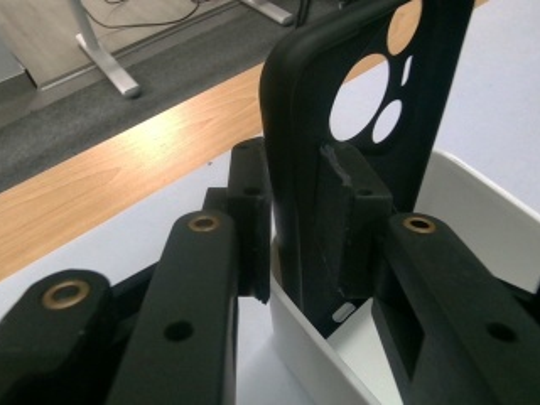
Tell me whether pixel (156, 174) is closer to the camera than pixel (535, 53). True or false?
true
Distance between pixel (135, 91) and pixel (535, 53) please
131.6 cm
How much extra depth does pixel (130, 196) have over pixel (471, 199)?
13.5 cm
